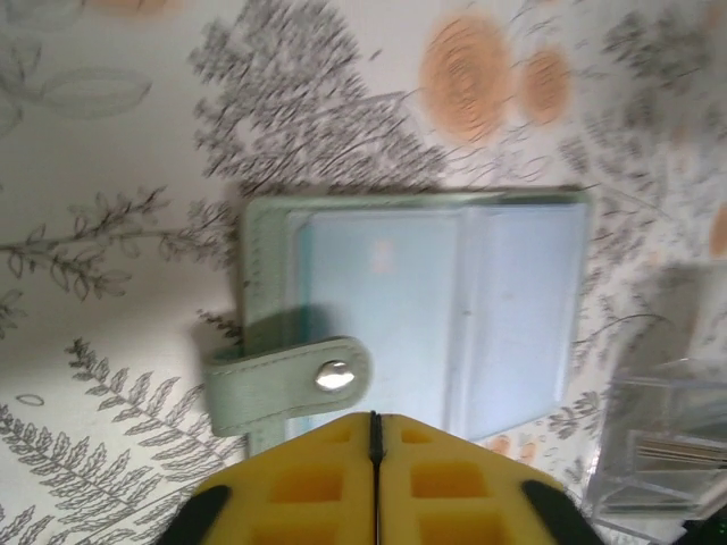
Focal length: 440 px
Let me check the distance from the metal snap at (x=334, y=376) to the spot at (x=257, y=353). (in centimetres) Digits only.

2.2

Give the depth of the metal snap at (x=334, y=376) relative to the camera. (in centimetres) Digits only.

12.5

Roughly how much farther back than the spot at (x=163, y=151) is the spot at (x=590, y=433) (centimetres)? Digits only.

15.2

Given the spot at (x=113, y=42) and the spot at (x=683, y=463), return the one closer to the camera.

spot at (x=113, y=42)

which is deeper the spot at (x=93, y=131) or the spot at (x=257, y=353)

spot at (x=257, y=353)

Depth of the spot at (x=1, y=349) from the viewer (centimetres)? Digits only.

9.5

